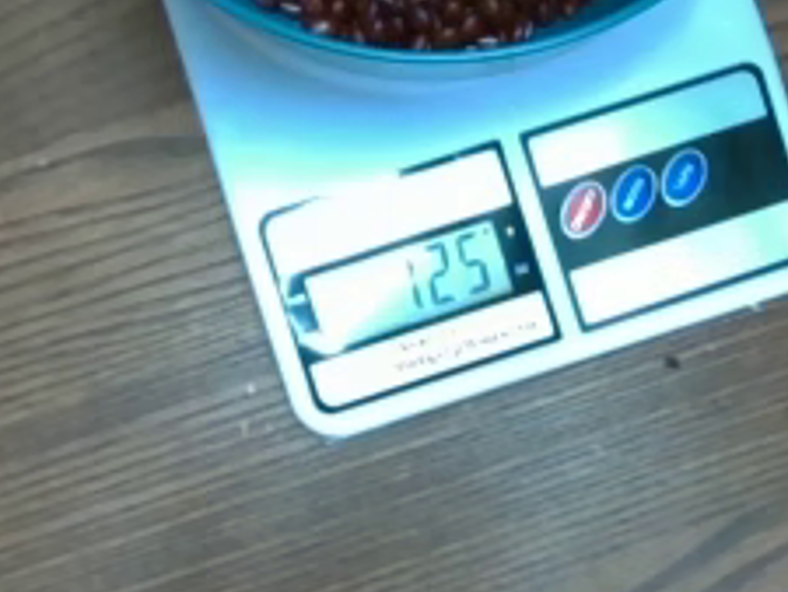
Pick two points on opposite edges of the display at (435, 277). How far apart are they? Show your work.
True span ≈ 5.2 cm
Edge pixels: (315, 316), (502, 256)
Span in pixels = sqrt((502 - 315)^2 + (316 - 256)^2) = 196 px
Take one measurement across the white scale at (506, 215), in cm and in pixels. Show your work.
True span ≈ 15.1 cm
Edge pixels: (232, 213), (768, 47)
Span in pixels = sqrt((768 - 232)^2 + (213 - 47)^2) = 561 px
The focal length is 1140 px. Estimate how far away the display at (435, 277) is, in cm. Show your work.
Distance = focal length * true span / span in pixels = 1140 * 5.2 / 196 = 30.2 cm
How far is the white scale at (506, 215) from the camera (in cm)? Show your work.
Distance = focal length * true span / span in pixels = 1140 * 15.1 / 561 = 30.7 cm
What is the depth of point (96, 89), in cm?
32.5
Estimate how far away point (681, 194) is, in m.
0.31
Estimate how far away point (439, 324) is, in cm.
30.3
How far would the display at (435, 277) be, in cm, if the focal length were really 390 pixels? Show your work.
Distance = focal length * true span / span in pixels = 390 * 5.2 / 196 = 10.3 cm
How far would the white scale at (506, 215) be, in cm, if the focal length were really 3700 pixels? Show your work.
Distance = focal length * true span / span in pixels = 3700 * 15.1 / 561 = 99.6 cm
